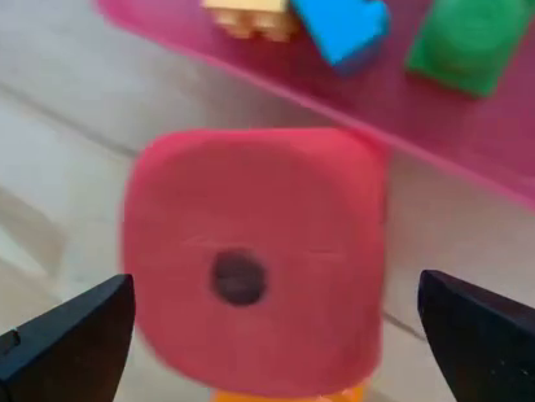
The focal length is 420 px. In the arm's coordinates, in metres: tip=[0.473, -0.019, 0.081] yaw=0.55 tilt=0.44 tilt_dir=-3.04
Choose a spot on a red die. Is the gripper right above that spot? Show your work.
Red die: at (251, 258)
Going straight down, the gripper lands at: (296, 290)
Offset right in the image ≈ -0.013 m
Offset up in the image ≈ 0.008 m
Image right, in the arm's axes = (cos(yaw), sin(yaw)) = (cos(0.55), sin(0.55)) = (0.853, 0.523)
Image up, in the arm's axes = (-sin(yaw), cos(yaw)) = (-0.523, 0.853)
Move = offset right × image right + offset up × image up = -0.013 × (0.853, 0.523) + 0.008 × (-0.523, 0.853) = (-0.015, 0.000) m
Target = tip + move = (0.473, -0.019) + (-0.015, 0.000) = (0.458, -0.019) m
Distance to move = √((-0.015)² + 0.000²) = 0.015 m
Lined up (within 0.02 m)? 0.015 < 0.02, so yes
